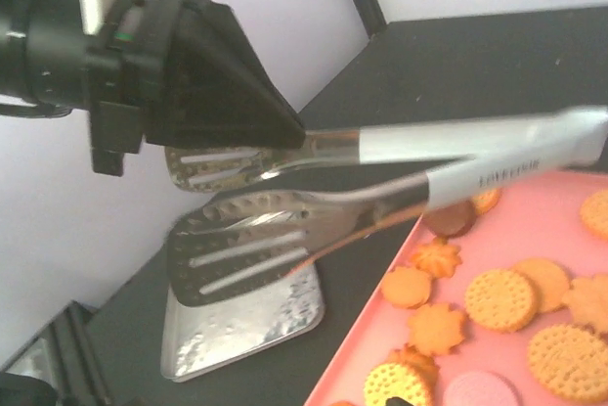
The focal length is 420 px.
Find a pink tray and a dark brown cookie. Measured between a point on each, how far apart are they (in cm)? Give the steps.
Pink tray: pixel (529, 228), depth ≈ 34.7 cm
Dark brown cookie: pixel (451, 220), depth ≈ 36.7 cm
Difference across the image ≈ 5.6 cm
Depth difference = 36.7 - 34.7 = 2.0 cm
Distance = √(difference across the image² + depth difference²) = √(5.6² + 2.0²) = 5.9 cm
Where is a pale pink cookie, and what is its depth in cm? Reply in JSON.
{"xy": [480, 396], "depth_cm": 27.9}
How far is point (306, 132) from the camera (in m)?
0.24
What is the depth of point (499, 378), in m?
0.28
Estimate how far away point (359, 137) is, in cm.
24.0
